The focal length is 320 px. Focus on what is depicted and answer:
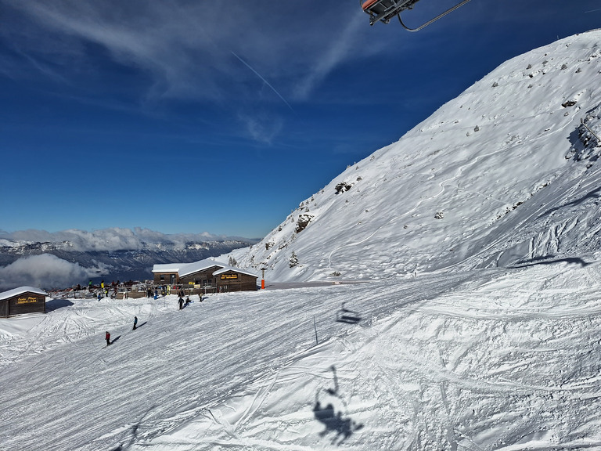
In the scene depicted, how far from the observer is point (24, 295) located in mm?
30797

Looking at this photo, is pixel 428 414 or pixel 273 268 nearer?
pixel 428 414

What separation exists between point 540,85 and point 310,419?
63.7 metres

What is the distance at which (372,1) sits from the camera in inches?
283

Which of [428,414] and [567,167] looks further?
[567,167]

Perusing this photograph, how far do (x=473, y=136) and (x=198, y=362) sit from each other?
52.3m

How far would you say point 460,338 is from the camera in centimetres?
1097

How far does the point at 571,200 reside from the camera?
72.8ft

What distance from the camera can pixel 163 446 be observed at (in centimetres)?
885

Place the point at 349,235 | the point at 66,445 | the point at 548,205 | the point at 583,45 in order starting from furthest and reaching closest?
1. the point at 583,45
2. the point at 349,235
3. the point at 548,205
4. the point at 66,445

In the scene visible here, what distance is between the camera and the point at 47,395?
17594mm

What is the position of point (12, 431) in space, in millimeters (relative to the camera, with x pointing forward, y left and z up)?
(14602, 13005, -9324)

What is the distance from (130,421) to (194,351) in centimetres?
621

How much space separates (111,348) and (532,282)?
1002 inches

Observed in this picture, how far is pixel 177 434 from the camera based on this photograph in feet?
30.2

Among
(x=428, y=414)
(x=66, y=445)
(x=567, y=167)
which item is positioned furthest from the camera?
(x=567, y=167)

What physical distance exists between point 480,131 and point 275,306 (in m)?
46.3

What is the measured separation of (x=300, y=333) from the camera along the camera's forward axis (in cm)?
1588

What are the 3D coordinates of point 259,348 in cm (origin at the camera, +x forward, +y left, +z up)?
(1591, 202, -604)

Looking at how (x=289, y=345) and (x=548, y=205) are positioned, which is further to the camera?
(x=548, y=205)

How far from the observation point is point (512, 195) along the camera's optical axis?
32.2 meters

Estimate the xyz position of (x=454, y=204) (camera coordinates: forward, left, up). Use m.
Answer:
(37.28, -17.75, 2.39)

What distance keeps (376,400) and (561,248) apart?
15.9 metres
